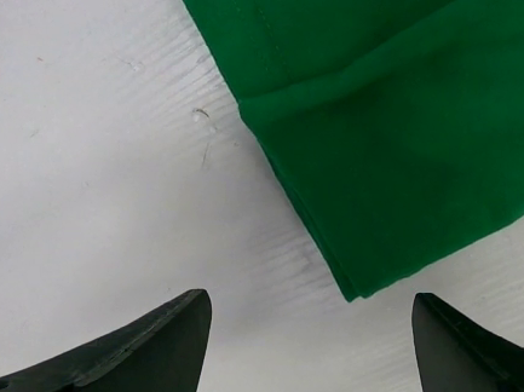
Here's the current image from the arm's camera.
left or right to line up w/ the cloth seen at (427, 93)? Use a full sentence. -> To line up with the cloth seen at (427, 93), the gripper must shift right.
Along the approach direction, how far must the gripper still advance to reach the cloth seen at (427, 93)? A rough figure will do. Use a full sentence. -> The approach depth from the fingertips to the cloth seen at (427, 93) is about 5 centimeters.
